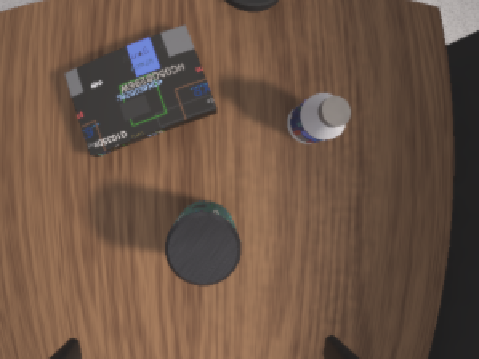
Going straight from the bottle at x=319, y=118 to the box at x=140, y=92 covers 8.0 inches.
Going straight from the can at x=204, y=244 to point x=394, y=249 covers 11.4 inches.
Going straight from point x=469, y=278 to point x=79, y=10 covers 31.7 inches.
Going straight from point x=127, y=284 to point x=54, y=69 covers 12.2 inches.
Going straight from point x=186, y=130 to point x=124, y=167 covers 3.6 inches.
